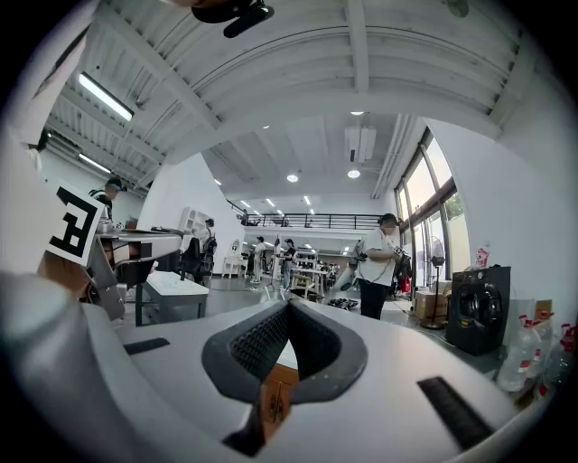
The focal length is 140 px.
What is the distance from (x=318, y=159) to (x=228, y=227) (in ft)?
15.956

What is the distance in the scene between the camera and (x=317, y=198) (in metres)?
6.898

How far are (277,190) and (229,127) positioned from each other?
593.5 centimetres

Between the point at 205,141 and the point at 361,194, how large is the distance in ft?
21.242

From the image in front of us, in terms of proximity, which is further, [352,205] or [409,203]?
[352,205]

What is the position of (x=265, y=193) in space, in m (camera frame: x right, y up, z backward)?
(-1.437, 2.188, -7.506)

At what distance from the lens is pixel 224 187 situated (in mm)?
7946

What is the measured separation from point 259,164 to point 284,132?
242.6cm

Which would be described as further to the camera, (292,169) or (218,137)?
(292,169)

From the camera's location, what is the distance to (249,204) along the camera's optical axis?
8335 millimetres

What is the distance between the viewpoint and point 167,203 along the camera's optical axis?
8.497 ft

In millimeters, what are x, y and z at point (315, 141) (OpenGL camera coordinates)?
(1018, 3674, -4870)

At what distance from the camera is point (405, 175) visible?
13.022ft

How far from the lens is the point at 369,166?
526.1cm

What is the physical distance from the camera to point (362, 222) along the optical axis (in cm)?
605.6

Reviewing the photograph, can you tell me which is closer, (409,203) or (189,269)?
(189,269)

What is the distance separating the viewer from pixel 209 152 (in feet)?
18.574

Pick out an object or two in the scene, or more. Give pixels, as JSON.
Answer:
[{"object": "person", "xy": [378, 263]}]
